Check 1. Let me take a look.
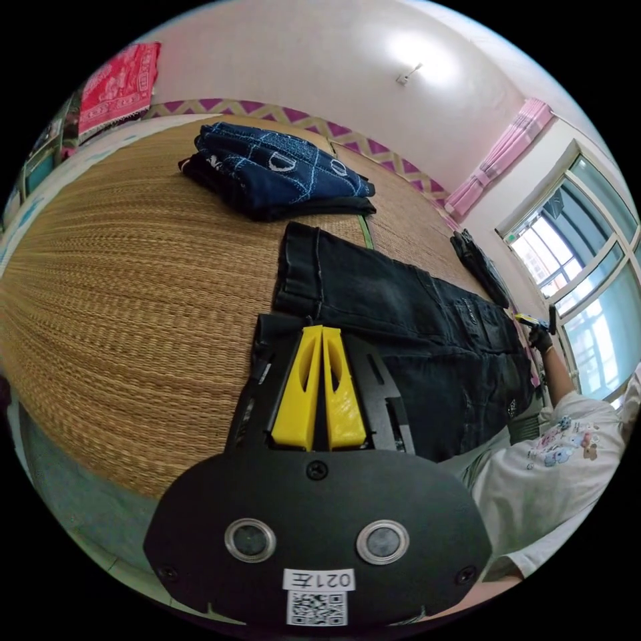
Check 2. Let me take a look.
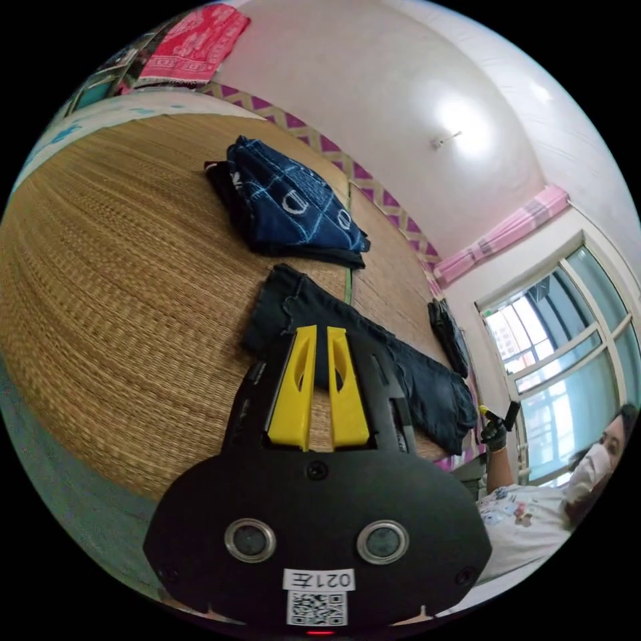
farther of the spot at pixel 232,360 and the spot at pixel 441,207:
the spot at pixel 441,207
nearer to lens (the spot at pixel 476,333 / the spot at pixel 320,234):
the spot at pixel 320,234
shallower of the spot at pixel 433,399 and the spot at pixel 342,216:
the spot at pixel 342,216
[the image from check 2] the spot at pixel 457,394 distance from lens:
0.716 metres
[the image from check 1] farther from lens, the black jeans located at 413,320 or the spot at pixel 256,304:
the black jeans located at 413,320
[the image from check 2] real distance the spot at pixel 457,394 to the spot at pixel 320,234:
0.883 metres
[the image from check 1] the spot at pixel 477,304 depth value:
0.562 metres
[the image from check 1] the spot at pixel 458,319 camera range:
0.423 metres
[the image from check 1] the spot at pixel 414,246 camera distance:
0.544 metres
